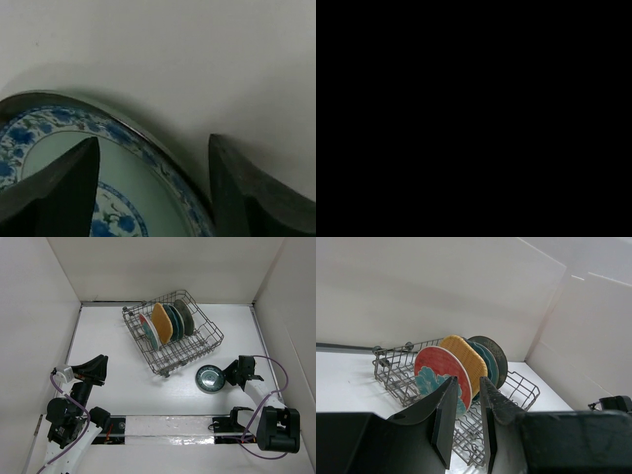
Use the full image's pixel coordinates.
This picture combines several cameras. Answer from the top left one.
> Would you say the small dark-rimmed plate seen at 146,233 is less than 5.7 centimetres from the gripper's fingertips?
Yep
